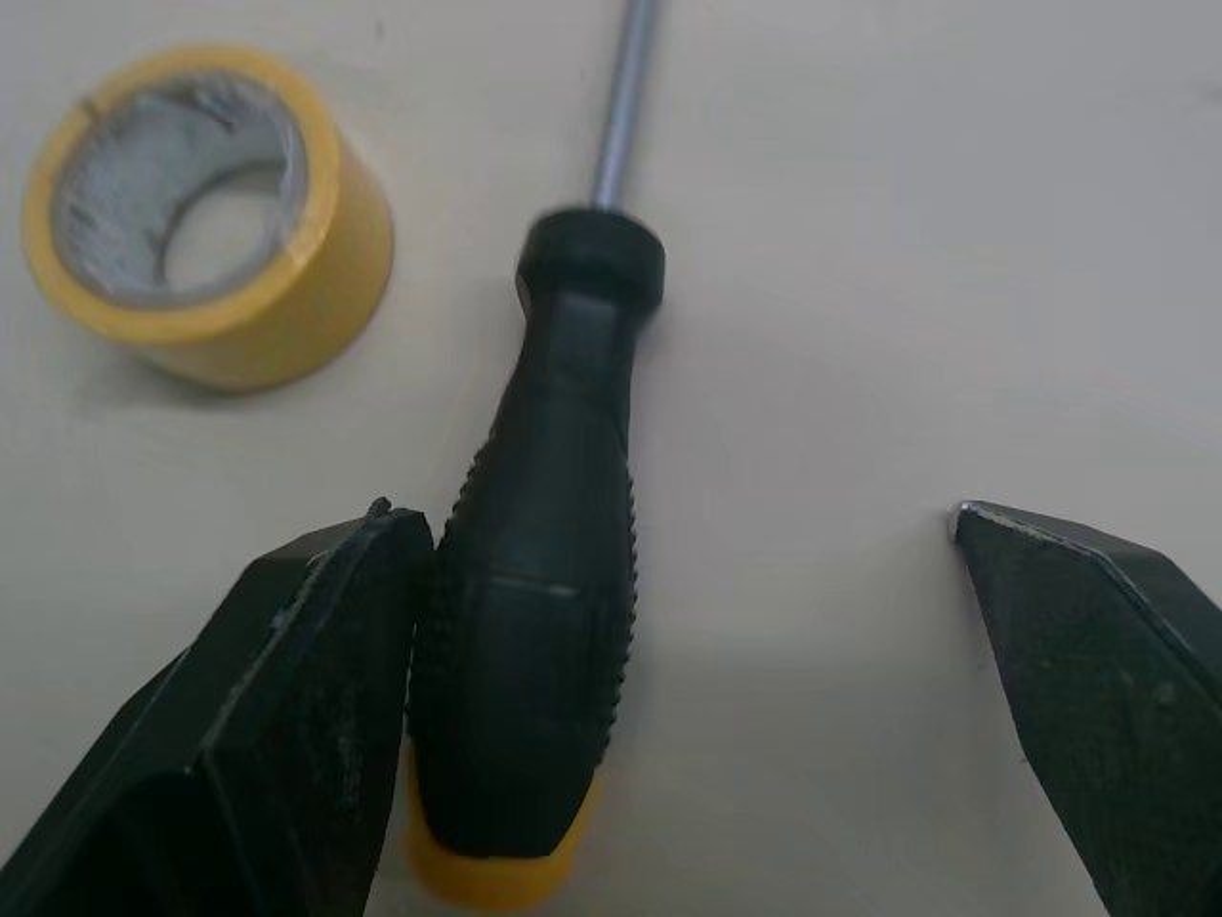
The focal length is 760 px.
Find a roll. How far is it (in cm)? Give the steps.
Position in the image: (188, 119)
Endpoints: (142, 355), (292, 71)
Apparent size = √((292 - 142)² + (355 - 71)²) = 321 px
Physical size ≈ 4.4 cm
Distance = focal length · physical size / apparent size = 760 · 4.4 / 321 = 10.4 cm
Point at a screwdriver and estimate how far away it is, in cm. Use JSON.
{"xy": [524, 625], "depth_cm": 8.1}
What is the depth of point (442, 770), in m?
0.080
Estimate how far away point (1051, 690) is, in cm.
7.7
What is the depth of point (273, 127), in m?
0.106
